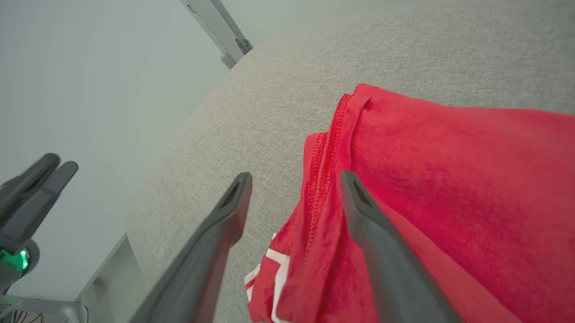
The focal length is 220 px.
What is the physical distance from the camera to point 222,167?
0.27 m

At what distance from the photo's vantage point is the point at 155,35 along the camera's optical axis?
0.79 metres

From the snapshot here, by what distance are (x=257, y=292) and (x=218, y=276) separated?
90mm

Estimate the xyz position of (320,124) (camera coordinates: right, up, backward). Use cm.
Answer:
(3.2, 3.5, -21.7)

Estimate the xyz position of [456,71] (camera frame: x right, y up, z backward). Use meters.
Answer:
(0.134, 0.071, -0.174)

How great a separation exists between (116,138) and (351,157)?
946mm

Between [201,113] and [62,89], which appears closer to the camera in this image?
[201,113]

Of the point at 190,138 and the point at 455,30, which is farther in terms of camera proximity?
the point at 190,138

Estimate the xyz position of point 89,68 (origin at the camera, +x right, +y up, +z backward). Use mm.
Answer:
(-644, 300, -697)

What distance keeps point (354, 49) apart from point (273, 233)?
229mm

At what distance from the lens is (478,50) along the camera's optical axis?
0.575 feet

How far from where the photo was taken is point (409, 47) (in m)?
0.22

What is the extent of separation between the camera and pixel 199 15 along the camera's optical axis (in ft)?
2.89

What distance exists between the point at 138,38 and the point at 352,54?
2.767 feet

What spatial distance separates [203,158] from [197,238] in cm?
25.2

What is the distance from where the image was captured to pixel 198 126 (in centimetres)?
38.2

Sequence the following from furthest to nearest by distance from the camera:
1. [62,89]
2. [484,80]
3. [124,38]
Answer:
[124,38]
[62,89]
[484,80]

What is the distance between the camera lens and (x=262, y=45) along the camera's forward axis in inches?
18.28

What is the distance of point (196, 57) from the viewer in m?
0.89

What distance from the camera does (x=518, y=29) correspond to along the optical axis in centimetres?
16.8

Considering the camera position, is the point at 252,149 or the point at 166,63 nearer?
the point at 252,149

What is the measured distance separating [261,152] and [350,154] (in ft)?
0.43

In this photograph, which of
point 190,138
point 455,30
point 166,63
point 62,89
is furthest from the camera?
point 166,63
